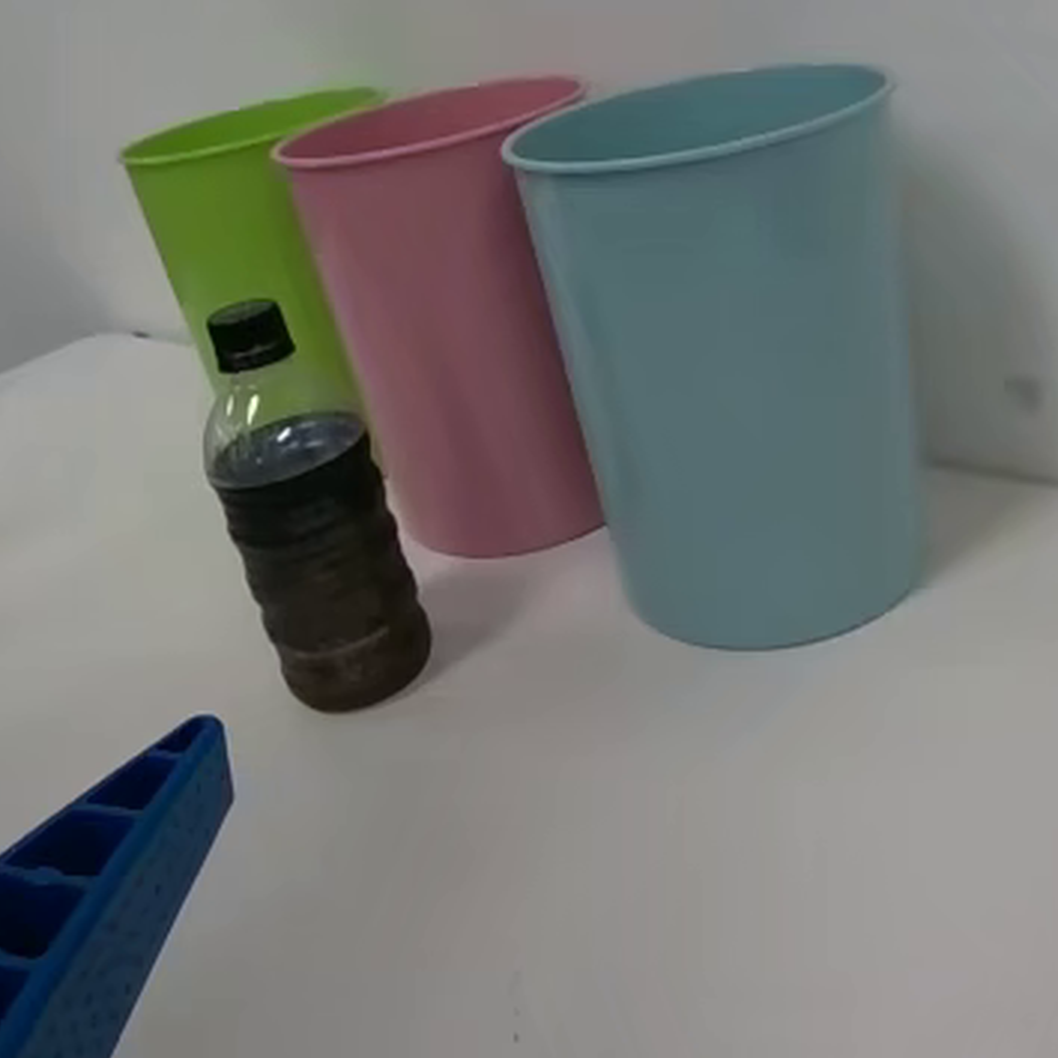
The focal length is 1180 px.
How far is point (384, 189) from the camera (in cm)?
53.8
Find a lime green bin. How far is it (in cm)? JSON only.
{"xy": [225, 240], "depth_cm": 65.6}
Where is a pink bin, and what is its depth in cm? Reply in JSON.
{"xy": [458, 306], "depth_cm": 56.7}
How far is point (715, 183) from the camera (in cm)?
42.1
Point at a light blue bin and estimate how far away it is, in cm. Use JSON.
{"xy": [736, 345], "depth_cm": 45.1}
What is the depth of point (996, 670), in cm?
47.3
